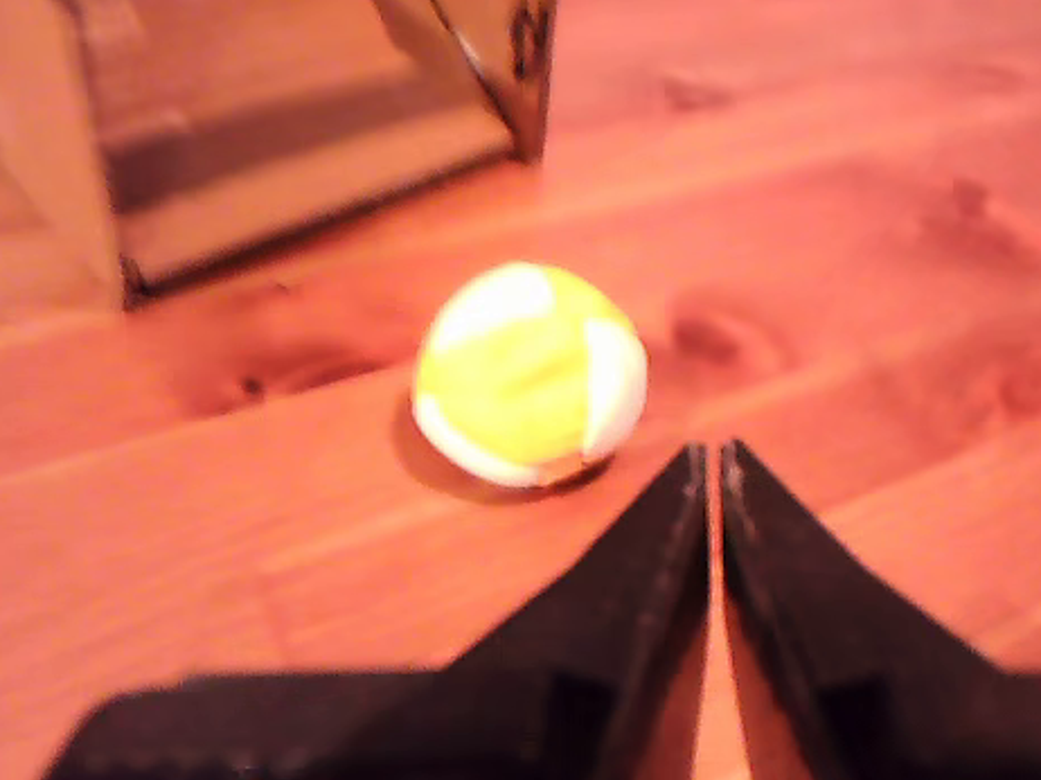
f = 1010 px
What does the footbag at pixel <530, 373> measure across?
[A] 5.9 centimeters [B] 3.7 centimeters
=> [A] 5.9 centimeters
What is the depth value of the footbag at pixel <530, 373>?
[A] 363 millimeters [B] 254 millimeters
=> [B] 254 millimeters
